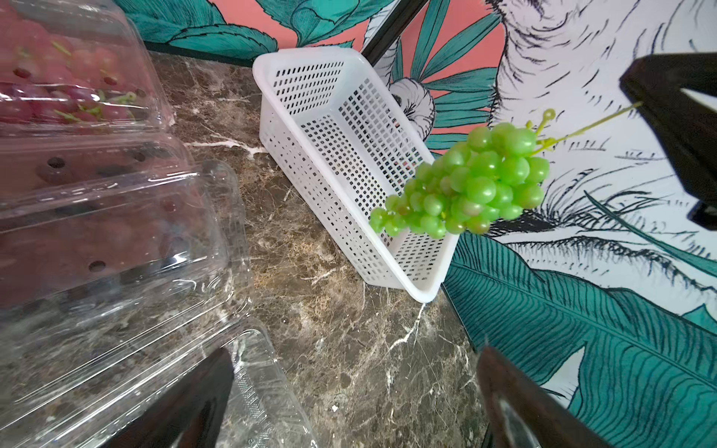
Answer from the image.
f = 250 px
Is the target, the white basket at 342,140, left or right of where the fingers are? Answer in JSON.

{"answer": "left"}

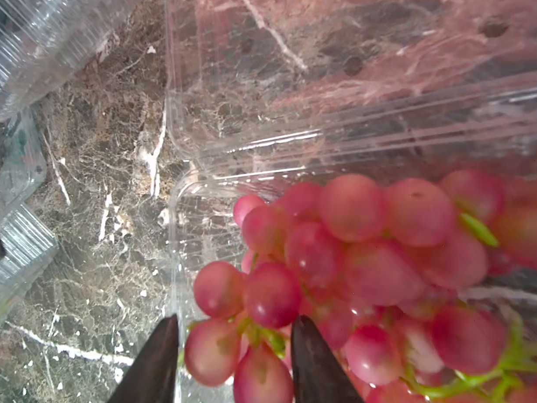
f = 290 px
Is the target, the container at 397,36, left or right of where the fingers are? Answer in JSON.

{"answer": "right"}

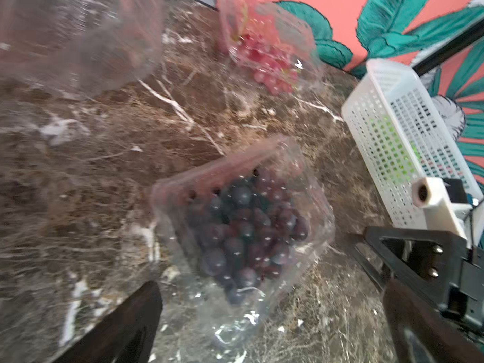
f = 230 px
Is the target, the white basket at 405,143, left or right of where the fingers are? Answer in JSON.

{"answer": "right"}

